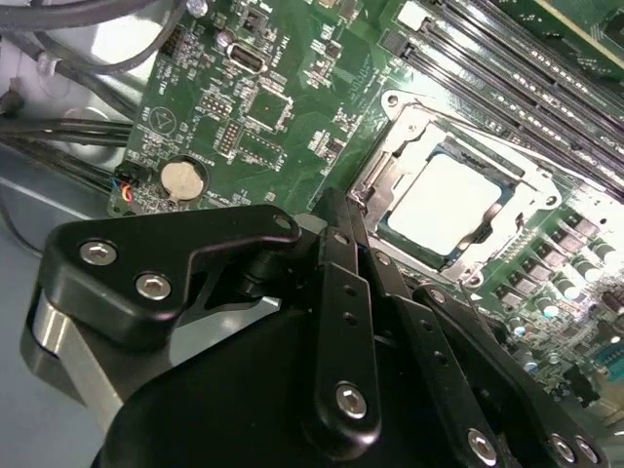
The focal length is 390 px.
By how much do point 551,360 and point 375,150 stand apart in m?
0.181

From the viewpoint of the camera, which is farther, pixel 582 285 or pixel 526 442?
pixel 582 285

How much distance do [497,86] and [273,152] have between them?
0.332ft

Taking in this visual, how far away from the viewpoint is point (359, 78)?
0.164 meters

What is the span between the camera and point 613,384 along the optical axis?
0.761 ft

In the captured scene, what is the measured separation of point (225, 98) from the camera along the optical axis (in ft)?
0.558

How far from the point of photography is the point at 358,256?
134 millimetres

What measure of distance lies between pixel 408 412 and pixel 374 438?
1.8 cm

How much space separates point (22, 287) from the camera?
5.85 inches

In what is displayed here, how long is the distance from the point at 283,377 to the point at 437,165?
0.432ft

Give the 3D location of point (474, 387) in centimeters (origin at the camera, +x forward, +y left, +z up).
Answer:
(10.4, -4.4, -4.2)

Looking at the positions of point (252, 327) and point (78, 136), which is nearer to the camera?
point (252, 327)

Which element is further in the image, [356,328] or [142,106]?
[142,106]

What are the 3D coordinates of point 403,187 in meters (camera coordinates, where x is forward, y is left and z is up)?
(0.181, -0.043, 0.020)

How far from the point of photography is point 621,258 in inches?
8.00

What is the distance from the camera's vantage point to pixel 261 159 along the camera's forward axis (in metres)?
0.183

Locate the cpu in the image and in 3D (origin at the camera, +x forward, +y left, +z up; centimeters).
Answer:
(445,199), at (18.1, -6.3, 1.5)

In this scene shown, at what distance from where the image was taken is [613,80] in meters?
0.145
